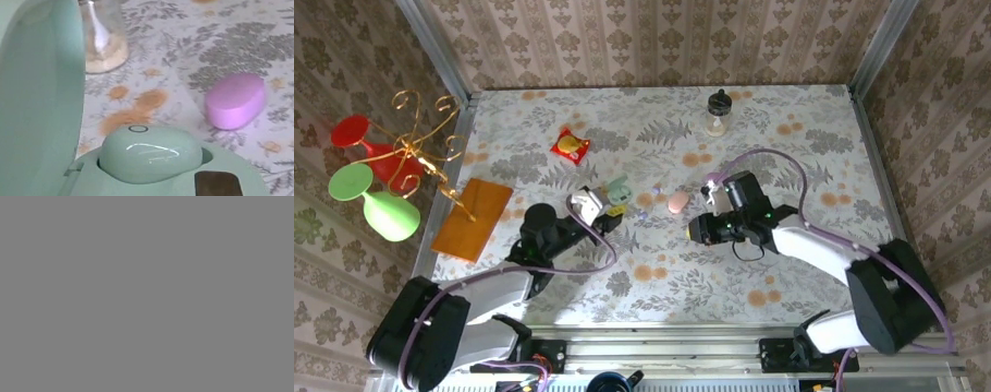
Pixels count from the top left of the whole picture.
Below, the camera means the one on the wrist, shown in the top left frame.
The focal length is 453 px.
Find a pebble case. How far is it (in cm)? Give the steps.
Pixel: (235, 100)
Endpoints: (205, 101), (264, 101)
Apparent span = 264 − 205 = 59 px
True span ≈ 5.0 cm
Depth = focal length × true span / apparent span = 453 × 5.0 / 59 = 38.4 cm
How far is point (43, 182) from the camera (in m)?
0.079
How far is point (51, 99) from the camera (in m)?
0.094
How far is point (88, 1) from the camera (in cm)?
43.9
